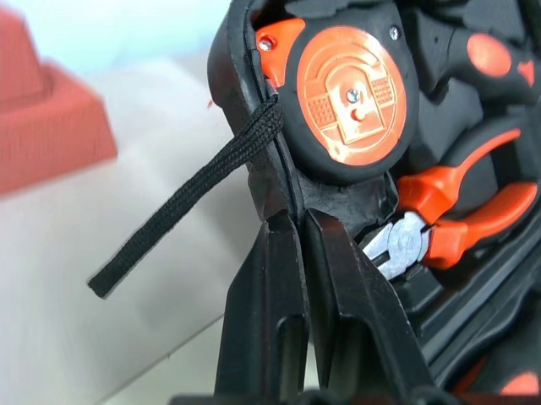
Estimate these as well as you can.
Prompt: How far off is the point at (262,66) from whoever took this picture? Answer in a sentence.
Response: The point at (262,66) appears at a camera distance of 3.7in.

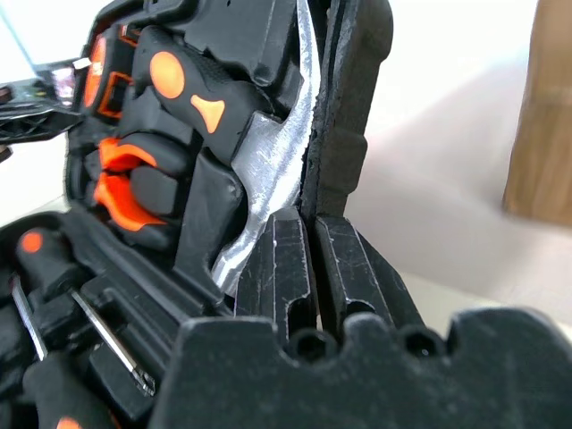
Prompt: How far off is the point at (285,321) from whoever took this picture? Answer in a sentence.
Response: The point at (285,321) appears at a camera distance of 2.3in.

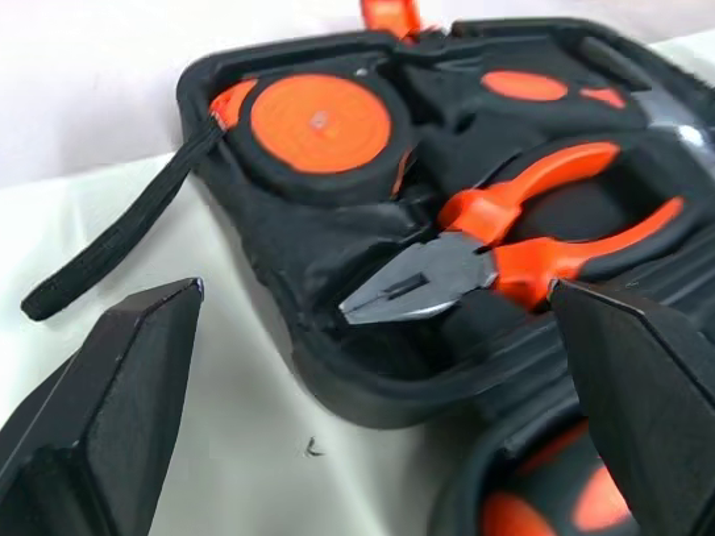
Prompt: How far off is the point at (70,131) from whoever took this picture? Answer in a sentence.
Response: The point at (70,131) appears at a camera distance of 7.3in.

